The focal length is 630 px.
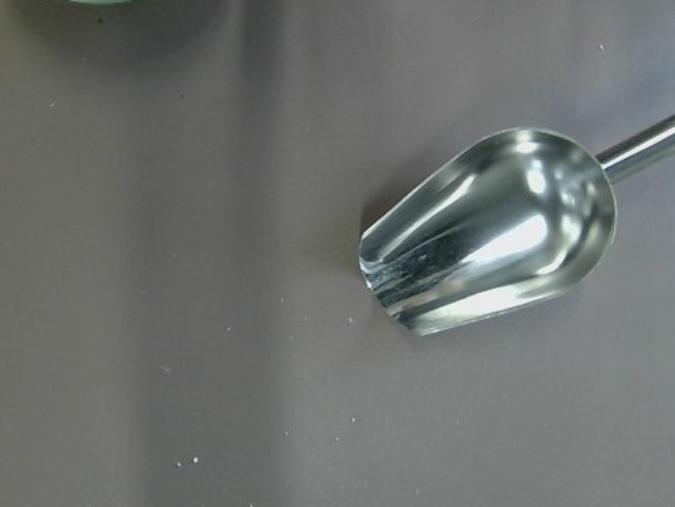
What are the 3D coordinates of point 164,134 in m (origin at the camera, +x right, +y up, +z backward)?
(-0.104, 0.072, -0.381)

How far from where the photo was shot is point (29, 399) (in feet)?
1.316

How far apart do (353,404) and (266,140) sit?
0.172 m

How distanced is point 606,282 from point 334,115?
0.643ft

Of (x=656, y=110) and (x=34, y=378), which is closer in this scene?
(x=656, y=110)

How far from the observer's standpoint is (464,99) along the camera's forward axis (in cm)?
37.2

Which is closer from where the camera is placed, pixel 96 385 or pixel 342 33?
pixel 342 33

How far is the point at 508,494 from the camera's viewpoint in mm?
397

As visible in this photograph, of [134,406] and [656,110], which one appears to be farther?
[134,406]

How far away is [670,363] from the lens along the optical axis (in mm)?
385

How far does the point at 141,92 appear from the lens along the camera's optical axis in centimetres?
37.8

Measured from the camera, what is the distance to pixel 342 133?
1.236 ft

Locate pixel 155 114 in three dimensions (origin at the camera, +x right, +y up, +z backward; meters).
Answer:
(-0.110, 0.084, -0.380)

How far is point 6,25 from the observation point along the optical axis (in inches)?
14.84

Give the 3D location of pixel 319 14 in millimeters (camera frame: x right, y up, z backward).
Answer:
(-11, 143, -370)

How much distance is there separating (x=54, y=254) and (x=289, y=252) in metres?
0.143

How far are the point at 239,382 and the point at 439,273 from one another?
14.2 centimetres

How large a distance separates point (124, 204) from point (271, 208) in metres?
0.090

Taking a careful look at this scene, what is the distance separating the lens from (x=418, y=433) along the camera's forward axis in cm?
39.5

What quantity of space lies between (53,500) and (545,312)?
33.0cm

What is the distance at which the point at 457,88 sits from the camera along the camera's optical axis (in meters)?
0.371
